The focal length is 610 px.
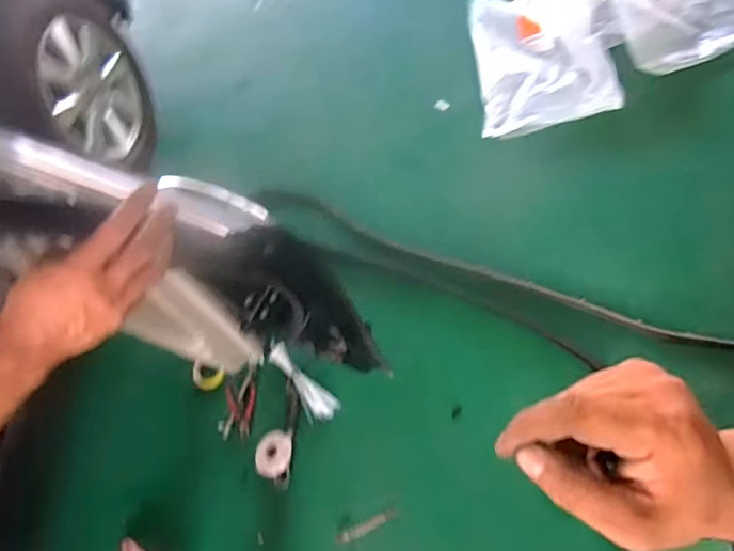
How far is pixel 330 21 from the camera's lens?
7.161ft

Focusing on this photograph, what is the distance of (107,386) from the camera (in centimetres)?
158.5

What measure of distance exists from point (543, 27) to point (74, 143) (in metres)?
1.40

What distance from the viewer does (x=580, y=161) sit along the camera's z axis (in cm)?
163.1

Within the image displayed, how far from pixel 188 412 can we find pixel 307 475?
0.41m

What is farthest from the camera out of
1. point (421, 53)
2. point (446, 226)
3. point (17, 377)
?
point (421, 53)

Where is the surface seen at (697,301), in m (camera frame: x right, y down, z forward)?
(0.811, 0.064, 1.507)

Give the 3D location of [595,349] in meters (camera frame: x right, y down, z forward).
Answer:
(0.537, 0.174, 1.438)

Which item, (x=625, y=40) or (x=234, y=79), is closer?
(x=625, y=40)

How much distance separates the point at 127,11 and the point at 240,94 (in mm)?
451

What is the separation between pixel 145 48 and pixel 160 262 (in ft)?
5.93

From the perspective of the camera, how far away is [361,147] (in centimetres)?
192.9

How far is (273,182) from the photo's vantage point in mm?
1885

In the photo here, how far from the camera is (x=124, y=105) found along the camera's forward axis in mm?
1943

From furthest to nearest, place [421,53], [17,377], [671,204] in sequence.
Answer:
1. [421,53]
2. [671,204]
3. [17,377]

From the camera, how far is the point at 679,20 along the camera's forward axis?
1661 mm

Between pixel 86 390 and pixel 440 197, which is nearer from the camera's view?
pixel 86 390

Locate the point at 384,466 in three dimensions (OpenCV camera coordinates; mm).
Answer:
(43, 460, 1481)

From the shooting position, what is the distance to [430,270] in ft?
5.53

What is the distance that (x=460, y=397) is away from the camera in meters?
1.49

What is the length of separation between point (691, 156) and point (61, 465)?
68.68 inches

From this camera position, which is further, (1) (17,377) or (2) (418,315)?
(2) (418,315)

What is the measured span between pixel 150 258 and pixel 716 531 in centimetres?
44.8
